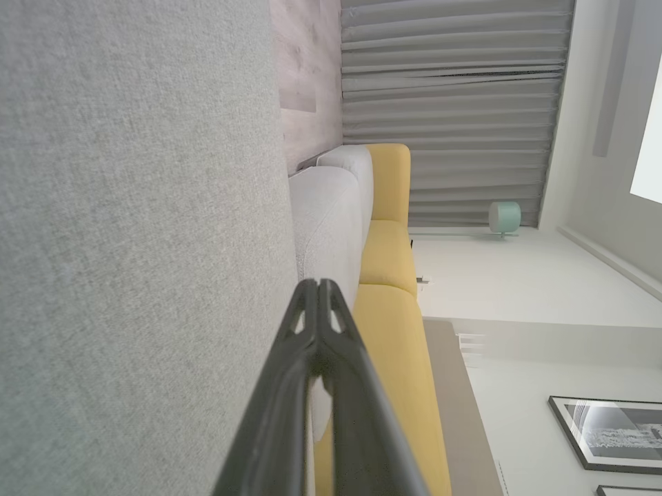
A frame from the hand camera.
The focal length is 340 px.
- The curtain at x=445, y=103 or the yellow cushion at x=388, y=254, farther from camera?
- The curtain.
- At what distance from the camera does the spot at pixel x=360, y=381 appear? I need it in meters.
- 0.07 m.
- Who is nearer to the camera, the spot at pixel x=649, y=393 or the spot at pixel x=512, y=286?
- The spot at pixel x=649, y=393.
